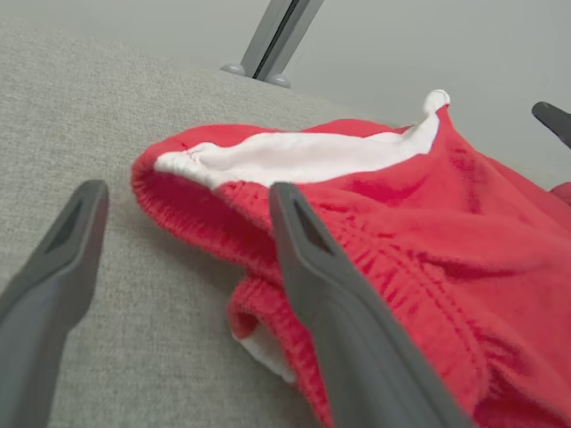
(1) distance camera the point at x=535, y=138
Solution: Around 86.8 centimetres.
(2) I need to know: is the point at x=514, y=307 over 7 centimetres from the camera? Reply YES or NO.
Solution: YES.
(3) Can you tell me whether the point at x=447, y=314 or the point at x=109, y=147 is closer to the camera?
Solution: The point at x=447, y=314.
